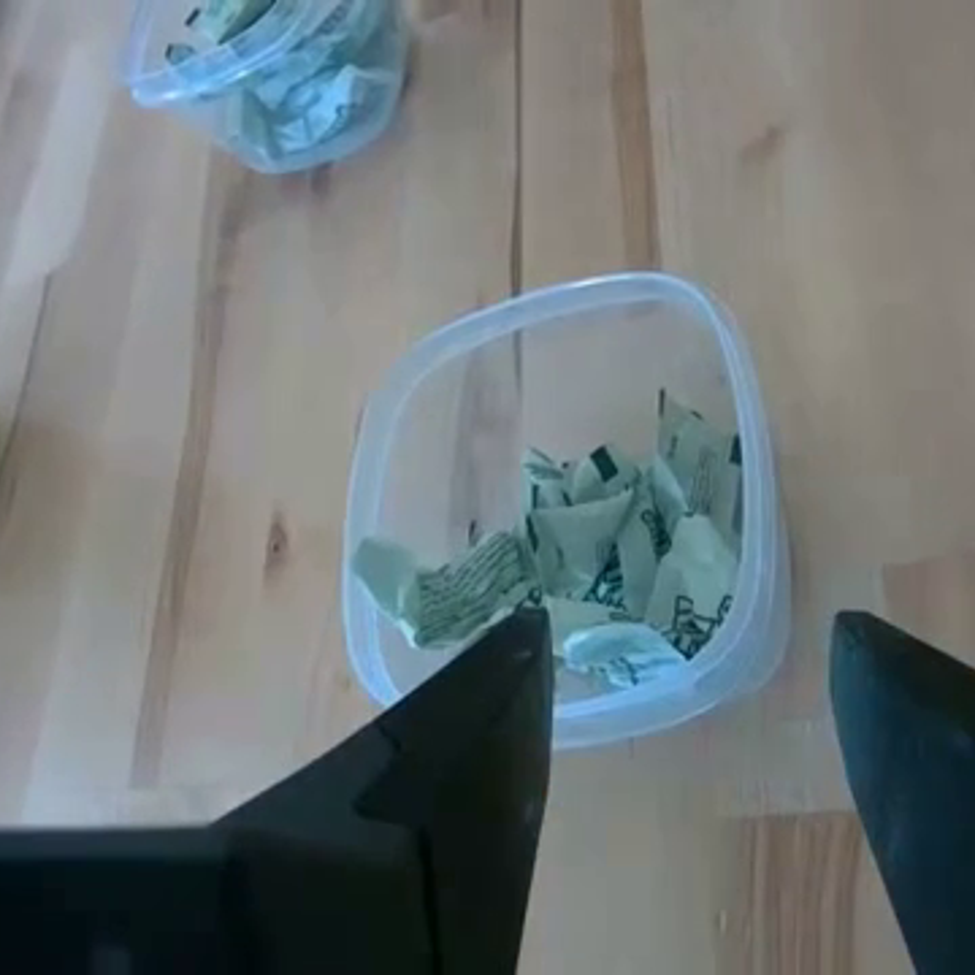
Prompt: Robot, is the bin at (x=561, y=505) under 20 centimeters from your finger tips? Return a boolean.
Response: true

